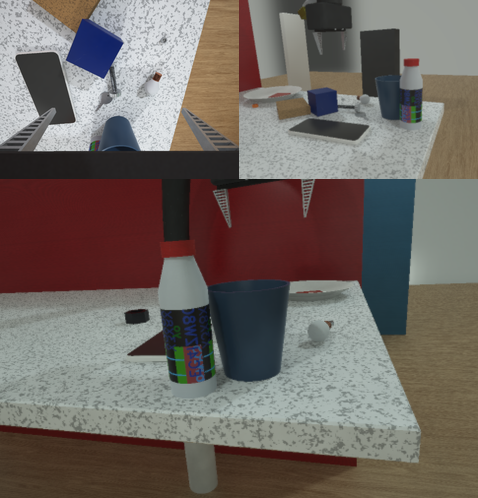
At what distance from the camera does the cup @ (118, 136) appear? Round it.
9 in

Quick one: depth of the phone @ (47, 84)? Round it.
10 in

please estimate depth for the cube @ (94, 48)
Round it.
7 in

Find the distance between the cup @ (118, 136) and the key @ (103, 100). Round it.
3 in

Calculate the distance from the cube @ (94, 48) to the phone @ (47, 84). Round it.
5 in

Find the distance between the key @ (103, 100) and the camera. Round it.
11 in

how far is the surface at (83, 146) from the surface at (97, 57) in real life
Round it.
10 in

